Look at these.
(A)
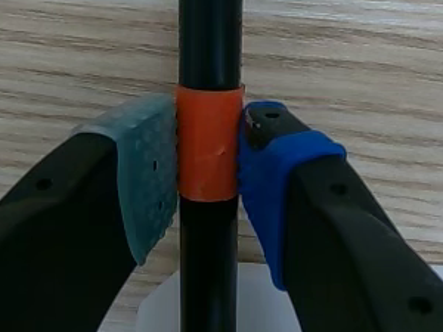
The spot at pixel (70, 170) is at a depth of 3 inches.
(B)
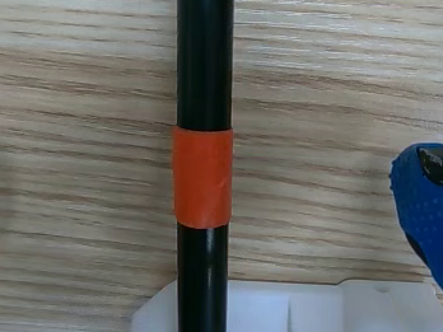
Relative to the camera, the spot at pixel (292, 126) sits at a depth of 5 inches.
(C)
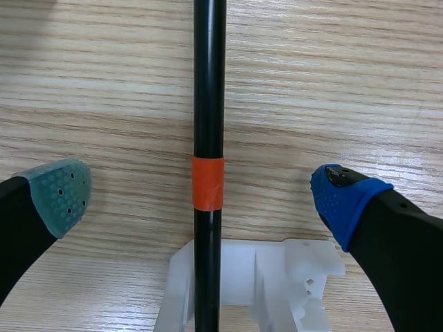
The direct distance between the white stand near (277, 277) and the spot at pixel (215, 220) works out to 2 inches.
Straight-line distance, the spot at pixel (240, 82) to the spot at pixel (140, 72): 2 inches.
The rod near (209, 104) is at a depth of 3 inches.
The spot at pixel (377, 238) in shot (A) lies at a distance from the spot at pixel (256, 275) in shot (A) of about 3 inches.
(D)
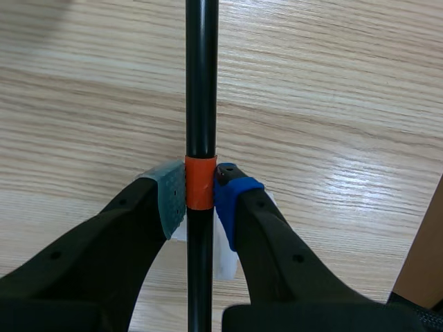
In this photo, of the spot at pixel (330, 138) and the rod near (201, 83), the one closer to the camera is the rod near (201, 83).
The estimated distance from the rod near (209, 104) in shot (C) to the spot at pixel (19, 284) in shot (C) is 7 inches.
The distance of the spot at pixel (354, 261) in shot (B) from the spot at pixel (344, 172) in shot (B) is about 1 inch.
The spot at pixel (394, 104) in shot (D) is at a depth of 7 inches.
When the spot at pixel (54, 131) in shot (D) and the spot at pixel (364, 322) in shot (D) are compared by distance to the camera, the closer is the spot at pixel (364, 322) in shot (D).
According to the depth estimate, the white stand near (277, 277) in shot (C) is 5 inches from the camera.
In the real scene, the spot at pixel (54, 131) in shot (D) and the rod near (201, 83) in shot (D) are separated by 5 inches, point to point.
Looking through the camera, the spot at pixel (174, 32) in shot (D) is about 6 inches away.
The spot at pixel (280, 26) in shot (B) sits 5 inches from the camera.
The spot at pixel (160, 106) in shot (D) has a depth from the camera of 7 inches.
